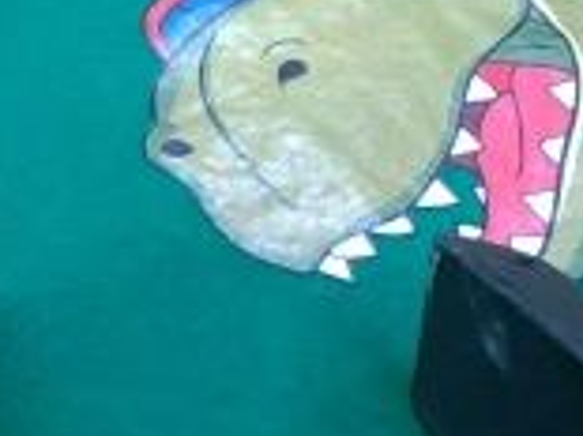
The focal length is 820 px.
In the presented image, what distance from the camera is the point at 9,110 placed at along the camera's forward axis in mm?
118

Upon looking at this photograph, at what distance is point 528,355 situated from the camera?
78 mm

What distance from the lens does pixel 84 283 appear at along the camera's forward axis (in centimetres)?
10.7

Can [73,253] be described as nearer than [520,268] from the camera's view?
No

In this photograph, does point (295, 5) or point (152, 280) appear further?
point (295, 5)

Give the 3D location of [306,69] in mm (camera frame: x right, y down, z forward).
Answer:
(2, -24, 134)

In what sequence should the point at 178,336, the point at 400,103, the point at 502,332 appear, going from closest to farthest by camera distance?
the point at 502,332 → the point at 178,336 → the point at 400,103

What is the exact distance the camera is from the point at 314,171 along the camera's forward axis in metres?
0.12

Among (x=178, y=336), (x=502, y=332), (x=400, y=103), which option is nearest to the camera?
(x=502, y=332)

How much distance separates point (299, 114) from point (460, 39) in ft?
0.11

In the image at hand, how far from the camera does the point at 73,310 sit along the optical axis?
10.4 centimetres

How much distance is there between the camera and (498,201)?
12.8cm

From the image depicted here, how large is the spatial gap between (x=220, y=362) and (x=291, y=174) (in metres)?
0.03

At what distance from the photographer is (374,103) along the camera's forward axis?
5.25 inches

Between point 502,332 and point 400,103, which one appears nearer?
point 502,332

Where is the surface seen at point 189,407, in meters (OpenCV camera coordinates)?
(-0.013, 0.024, 0.101)

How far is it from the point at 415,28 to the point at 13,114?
0.07 metres

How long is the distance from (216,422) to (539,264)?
0.04 m

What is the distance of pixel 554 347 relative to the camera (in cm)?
7.5

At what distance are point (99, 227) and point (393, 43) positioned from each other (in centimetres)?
5.9

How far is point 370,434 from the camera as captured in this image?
0.10 metres

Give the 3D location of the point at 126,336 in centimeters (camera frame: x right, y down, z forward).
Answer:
(-2.1, 1.5, 10.4)

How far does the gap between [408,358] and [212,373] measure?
0.03m
